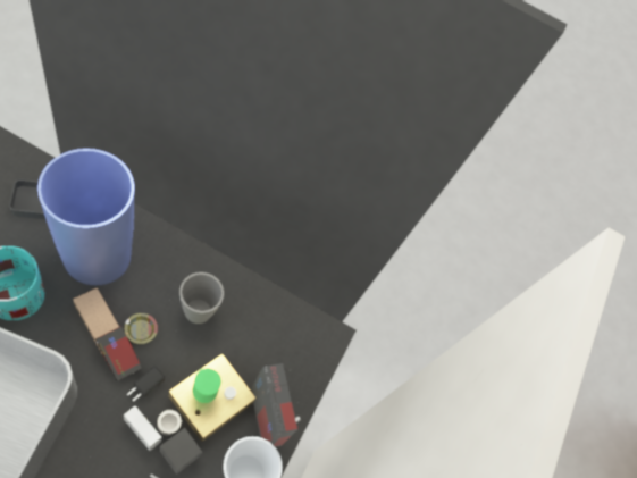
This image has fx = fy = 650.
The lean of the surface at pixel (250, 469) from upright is 90 degrees.
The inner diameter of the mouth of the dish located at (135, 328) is 4.5 cm.
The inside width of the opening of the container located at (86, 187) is 12.8 cm.
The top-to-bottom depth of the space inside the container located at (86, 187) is 21.9 cm.
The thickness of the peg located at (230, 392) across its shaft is 1.9 cm.
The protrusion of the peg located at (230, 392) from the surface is 1.2 cm.
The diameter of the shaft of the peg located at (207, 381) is 4.3 cm.
